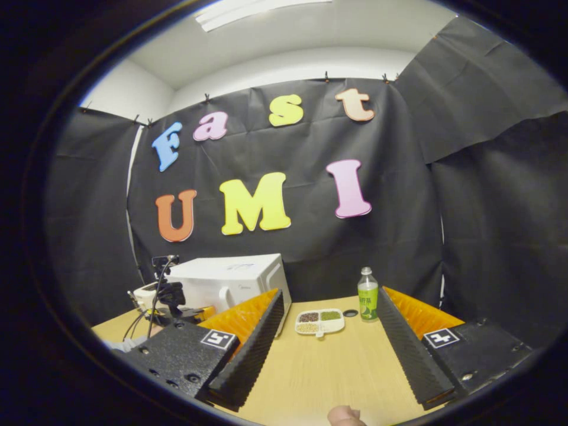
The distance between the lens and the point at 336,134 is 93.7 cm.
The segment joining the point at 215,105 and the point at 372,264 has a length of 150.8 cm.
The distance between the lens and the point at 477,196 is 46.3 cm.
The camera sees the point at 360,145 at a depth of 89.3 cm.
